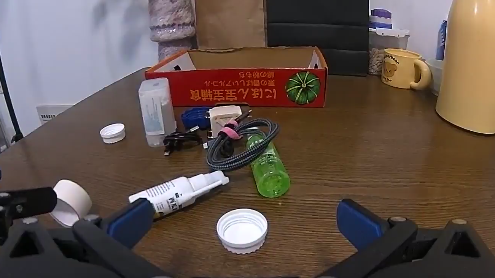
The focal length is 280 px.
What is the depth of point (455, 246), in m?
0.07
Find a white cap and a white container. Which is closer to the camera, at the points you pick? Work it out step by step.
White cap: at (241, 229), depth ≈ 21.9 cm
White container: at (155, 95), depth ≈ 35.2 cm
Comparison: 21.9 < 35.2
Closer to the camera: white cap
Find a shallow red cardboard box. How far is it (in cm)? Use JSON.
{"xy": [265, 76], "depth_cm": 46.4}
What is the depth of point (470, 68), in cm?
33.5
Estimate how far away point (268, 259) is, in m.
0.21
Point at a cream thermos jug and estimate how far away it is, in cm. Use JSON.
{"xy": [480, 35], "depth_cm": 30.2}
